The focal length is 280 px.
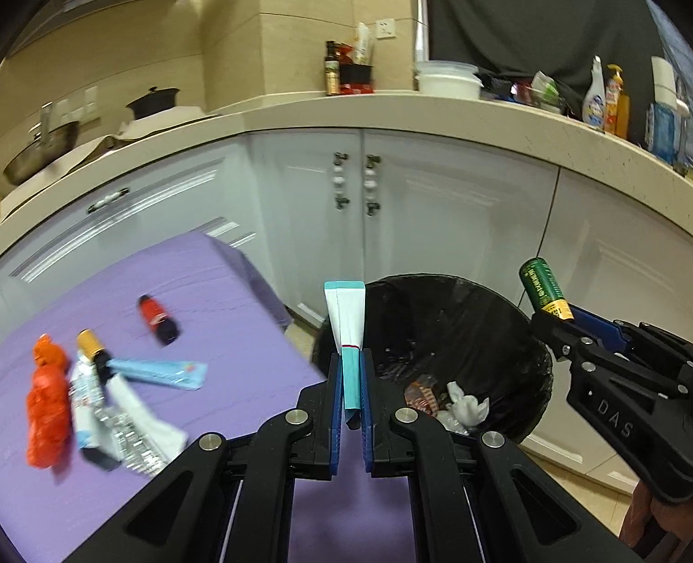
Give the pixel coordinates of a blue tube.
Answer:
(164, 372)

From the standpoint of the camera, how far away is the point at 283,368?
0.186m

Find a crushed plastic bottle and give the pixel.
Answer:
(91,388)

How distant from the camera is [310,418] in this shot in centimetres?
7.5

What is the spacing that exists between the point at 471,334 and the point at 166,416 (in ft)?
1.228

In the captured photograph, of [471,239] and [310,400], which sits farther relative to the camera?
[471,239]

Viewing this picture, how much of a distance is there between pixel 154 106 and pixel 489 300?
3.380ft

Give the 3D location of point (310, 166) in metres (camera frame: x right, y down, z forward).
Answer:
(-0.082, -0.260, 0.595)

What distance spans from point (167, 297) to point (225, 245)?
0.207 m

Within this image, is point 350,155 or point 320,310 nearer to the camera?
point 350,155

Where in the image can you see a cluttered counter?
(392, 109)

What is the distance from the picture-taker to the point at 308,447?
6.6 centimetres

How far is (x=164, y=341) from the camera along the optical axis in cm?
19.9

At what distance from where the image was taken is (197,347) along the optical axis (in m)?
0.201

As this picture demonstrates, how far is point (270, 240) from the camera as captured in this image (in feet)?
2.889

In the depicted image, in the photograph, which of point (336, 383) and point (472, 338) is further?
point (472, 338)

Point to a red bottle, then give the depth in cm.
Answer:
(158, 320), 19.5 cm

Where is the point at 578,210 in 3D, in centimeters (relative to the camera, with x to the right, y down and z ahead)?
(31.9, -10.3, 28.0)

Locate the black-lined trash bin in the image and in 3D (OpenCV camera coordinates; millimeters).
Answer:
(520, 324), at (225, 53, 310)

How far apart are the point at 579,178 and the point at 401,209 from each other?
1.043 feet

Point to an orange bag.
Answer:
[48,397]

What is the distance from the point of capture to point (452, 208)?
0.429 m

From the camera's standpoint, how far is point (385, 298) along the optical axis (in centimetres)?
39.3
